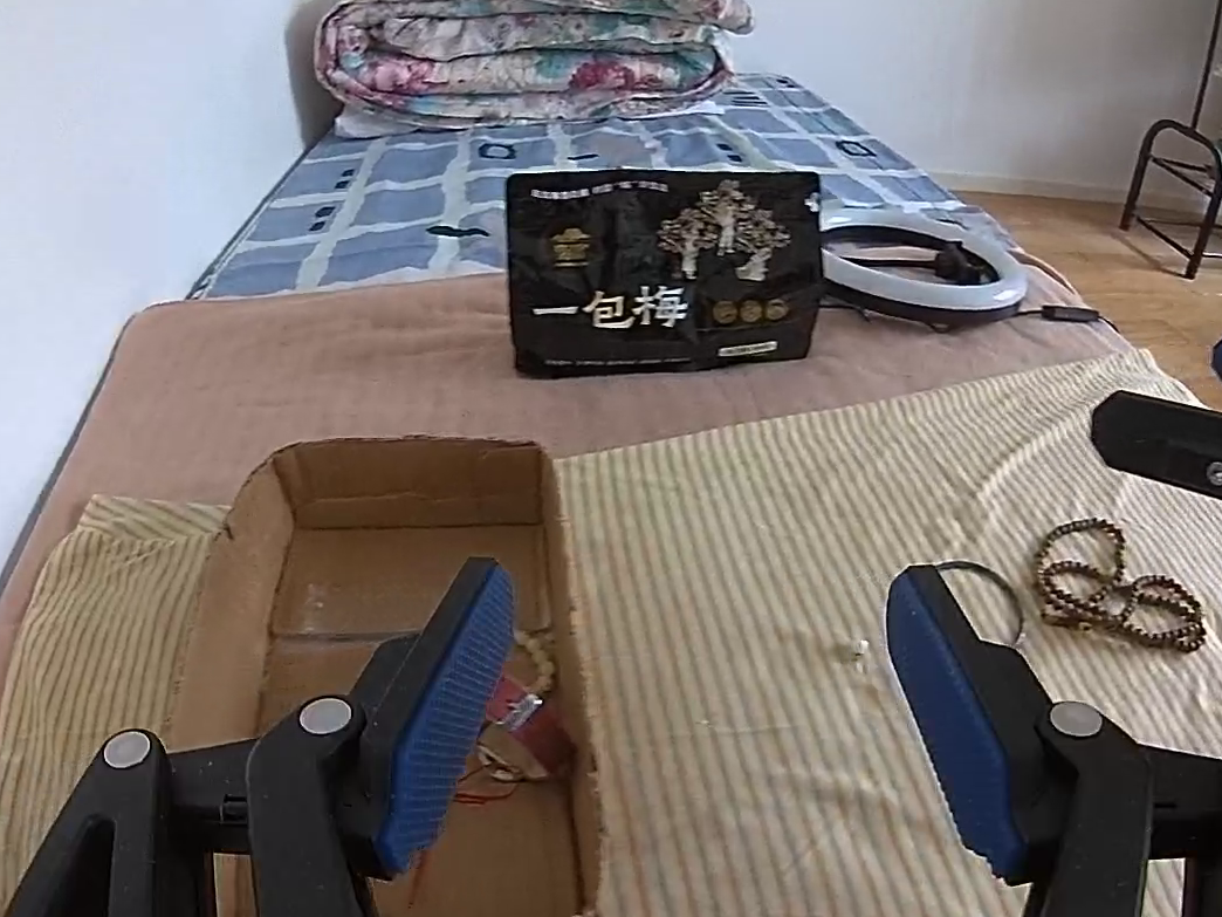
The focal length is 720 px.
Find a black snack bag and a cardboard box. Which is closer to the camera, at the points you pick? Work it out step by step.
Black snack bag: at (630, 266), depth ≈ 51.4 cm
Cardboard box: at (343, 541), depth ≈ 37.3 cm
Compare the depths: 37.3 < 51.4
Answer: cardboard box
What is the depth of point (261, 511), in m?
0.34
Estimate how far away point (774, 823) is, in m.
0.27
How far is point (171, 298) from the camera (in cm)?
62.2
